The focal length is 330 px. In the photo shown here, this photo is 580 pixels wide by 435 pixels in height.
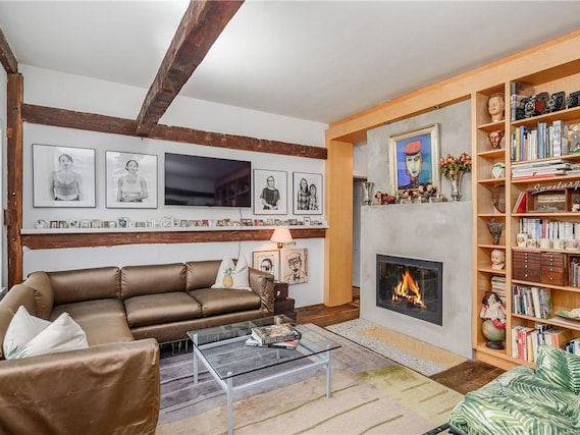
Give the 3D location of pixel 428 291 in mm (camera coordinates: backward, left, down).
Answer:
(-3570, -1513, 811)

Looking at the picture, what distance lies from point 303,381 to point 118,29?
3187 millimetres

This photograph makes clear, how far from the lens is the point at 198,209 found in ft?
14.2

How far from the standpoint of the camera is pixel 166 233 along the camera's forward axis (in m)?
4.10

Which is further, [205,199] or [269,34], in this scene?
[205,199]

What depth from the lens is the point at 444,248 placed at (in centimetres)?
340

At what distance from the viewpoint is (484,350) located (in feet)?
10.0

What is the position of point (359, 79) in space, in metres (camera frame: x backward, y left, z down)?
(-3.56, -0.75, -1.48)

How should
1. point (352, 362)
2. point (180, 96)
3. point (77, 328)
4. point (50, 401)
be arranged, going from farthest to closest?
point (180, 96) > point (352, 362) > point (77, 328) > point (50, 401)

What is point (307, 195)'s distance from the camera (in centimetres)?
512

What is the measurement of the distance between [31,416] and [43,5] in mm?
2618

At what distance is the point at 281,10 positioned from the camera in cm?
238

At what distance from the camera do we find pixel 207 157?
4.35m

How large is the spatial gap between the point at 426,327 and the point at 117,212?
3686mm

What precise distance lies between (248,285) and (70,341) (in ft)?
7.39

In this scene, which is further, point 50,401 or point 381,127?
point 381,127

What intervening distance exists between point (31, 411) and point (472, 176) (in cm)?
359

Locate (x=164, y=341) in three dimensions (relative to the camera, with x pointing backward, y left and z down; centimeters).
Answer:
(-321, 119, 118)

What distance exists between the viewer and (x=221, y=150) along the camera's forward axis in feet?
14.8

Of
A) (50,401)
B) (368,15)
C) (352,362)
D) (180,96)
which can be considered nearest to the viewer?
(50,401)

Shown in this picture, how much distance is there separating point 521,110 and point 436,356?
2.41 m

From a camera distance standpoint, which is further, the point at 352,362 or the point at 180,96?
the point at 180,96

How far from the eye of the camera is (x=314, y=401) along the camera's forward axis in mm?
2391
